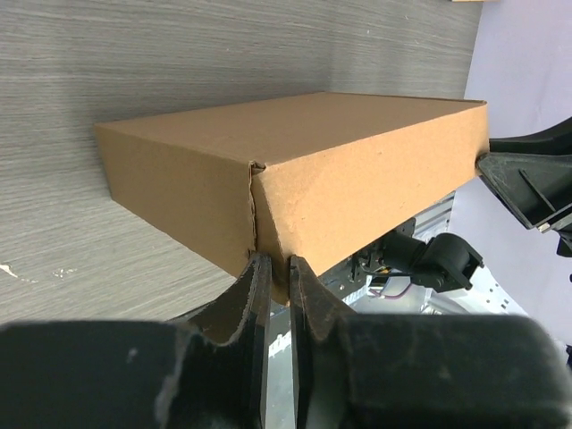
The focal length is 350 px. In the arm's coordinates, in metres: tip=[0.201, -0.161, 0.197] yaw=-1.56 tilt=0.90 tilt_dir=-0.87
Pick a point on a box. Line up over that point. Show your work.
Box: pixel (308, 176)
Where the gripper would land: (220, 231)
Gap right in the image ≈ 0.019 m
Gap up in the image ≈ 0.033 m
Image right, in the arm's axes = (cos(yaw), sin(yaw)) = (cos(-1.56), sin(-1.56)) = (0.011, -1.000)
Image up, in the arm's axes = (-sin(yaw), cos(yaw)) = (1.000, 0.011)
Move = gap right · image right + gap up · image up = 0.019 · (0.011, -1.000) + 0.033 · (1.000, 0.011) = (0.033, -0.019) m
Target = tip + move = (0.201, -0.161) + (0.033, -0.019) = (0.234, -0.180) m
Distance to move = √(0.033² + (-0.019)²) = 0.038 m
Lined up to begin with (within 0.02 m)? 0.038 ≥ 0.02, so no
